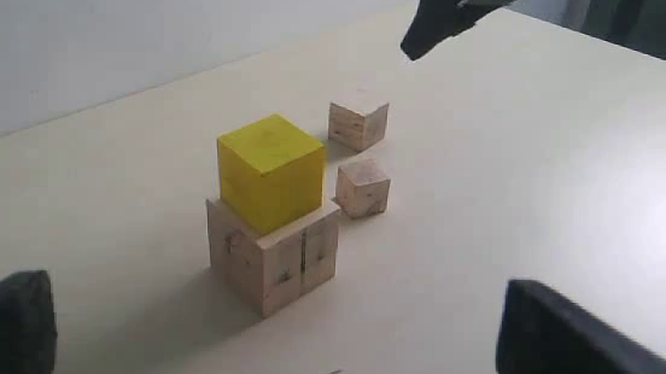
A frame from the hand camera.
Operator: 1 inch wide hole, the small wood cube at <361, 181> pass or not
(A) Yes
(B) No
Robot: B
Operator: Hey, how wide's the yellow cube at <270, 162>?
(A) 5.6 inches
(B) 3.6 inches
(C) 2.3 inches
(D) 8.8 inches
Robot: B
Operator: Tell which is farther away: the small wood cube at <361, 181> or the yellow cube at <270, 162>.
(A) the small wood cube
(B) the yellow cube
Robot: A
